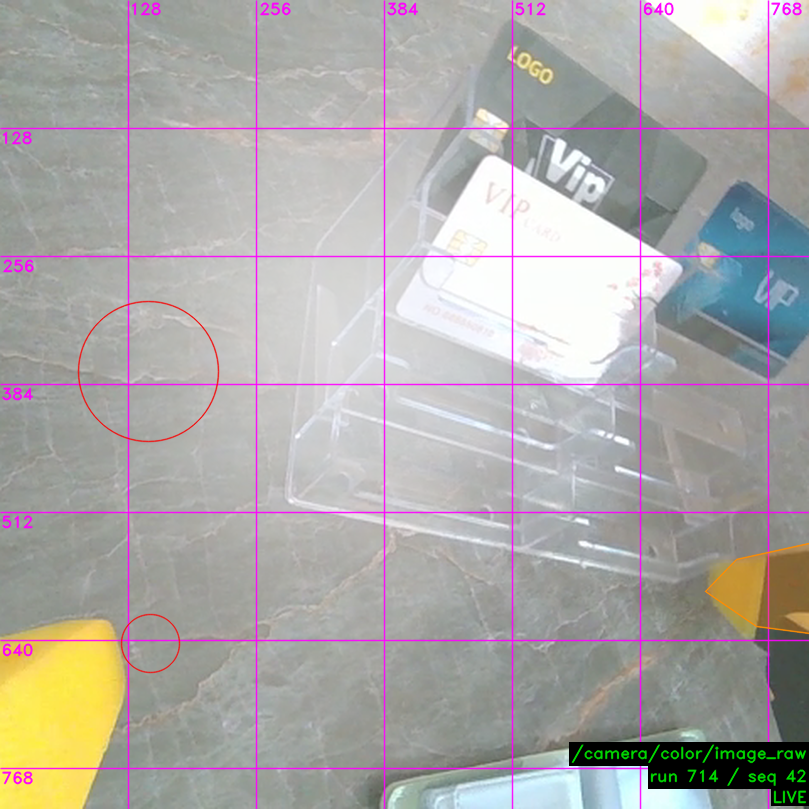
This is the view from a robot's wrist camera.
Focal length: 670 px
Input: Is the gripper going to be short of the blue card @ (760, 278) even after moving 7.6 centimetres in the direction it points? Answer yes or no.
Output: yes
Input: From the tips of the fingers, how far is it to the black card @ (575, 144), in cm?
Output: 15.3
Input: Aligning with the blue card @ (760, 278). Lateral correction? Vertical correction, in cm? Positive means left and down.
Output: [-12.2, -0.6]
